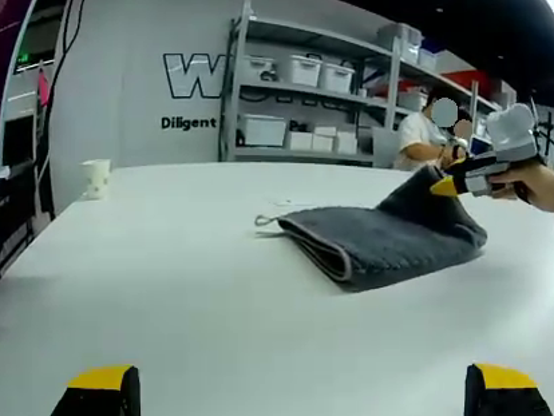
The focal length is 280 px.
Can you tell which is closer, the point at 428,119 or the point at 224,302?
the point at 224,302

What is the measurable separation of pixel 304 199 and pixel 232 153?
1698mm

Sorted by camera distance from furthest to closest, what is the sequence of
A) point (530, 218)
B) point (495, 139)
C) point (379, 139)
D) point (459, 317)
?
point (379, 139), point (530, 218), point (495, 139), point (459, 317)

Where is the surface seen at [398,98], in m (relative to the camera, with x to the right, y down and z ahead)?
(1.387, -1.339, 2.956)

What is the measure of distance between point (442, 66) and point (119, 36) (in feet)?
13.832

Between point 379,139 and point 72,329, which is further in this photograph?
point 379,139

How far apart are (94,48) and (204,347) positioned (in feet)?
9.384

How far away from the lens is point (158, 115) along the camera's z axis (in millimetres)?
2410

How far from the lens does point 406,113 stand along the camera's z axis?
2624 millimetres

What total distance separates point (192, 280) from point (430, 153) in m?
1.678

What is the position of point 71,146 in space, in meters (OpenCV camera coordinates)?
(-1.893, -0.633, 2.068)

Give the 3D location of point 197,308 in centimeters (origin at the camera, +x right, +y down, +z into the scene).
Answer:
(-7.2, 8.7, 23.4)

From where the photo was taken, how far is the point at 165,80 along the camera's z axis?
7.660ft

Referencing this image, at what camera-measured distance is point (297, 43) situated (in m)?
2.523

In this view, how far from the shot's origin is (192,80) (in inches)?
95.80

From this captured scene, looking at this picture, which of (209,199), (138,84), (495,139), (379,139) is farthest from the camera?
(138,84)

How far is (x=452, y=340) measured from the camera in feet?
0.644

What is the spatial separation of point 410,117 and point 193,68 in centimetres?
195.4

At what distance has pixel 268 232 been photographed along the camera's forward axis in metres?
0.421

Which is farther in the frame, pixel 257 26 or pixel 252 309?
pixel 257 26

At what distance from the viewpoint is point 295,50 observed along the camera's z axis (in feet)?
8.711

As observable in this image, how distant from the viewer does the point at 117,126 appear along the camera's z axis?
7.405ft

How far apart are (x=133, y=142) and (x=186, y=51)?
99.0 centimetres
